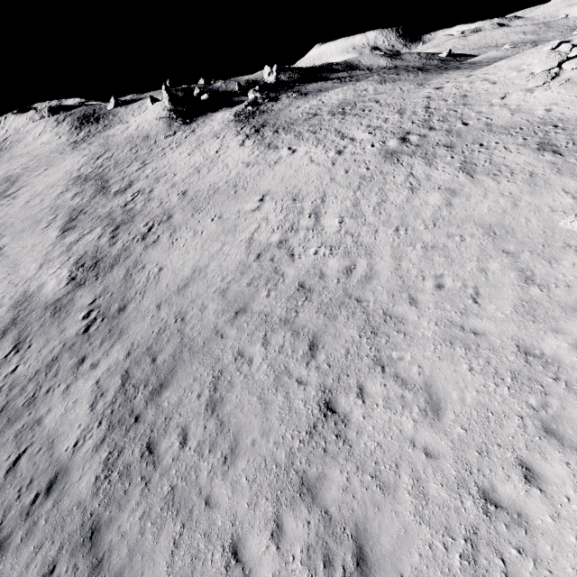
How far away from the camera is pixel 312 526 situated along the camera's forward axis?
677 centimetres

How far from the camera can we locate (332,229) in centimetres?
1573

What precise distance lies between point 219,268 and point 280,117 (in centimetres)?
2958

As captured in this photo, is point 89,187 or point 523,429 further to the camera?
point 89,187

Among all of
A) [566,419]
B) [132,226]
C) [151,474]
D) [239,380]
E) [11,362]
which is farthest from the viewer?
[132,226]

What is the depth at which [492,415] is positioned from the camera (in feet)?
24.4

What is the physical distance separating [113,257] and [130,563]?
16782mm

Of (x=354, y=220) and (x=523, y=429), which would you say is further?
(x=354, y=220)

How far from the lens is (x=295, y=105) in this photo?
40.3 m

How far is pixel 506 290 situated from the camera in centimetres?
991

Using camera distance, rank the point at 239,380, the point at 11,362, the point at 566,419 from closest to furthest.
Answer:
1. the point at 566,419
2. the point at 239,380
3. the point at 11,362

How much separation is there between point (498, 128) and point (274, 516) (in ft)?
74.8

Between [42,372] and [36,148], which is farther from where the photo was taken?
[36,148]

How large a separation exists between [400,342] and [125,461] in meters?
9.60

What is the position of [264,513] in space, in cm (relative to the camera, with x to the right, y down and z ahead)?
(-60, 560, 719)

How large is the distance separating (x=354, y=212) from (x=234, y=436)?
1271cm

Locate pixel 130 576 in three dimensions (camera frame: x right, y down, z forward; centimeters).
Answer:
(-373, 679, 680)

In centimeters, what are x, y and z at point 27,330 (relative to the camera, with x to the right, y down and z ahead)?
(-1381, 222, 1527)

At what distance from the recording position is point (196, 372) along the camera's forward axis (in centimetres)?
1105

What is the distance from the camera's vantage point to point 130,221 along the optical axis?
22.6 meters

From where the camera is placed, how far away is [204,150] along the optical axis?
107 ft

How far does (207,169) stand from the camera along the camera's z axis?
27.3 meters

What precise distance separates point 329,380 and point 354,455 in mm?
2375
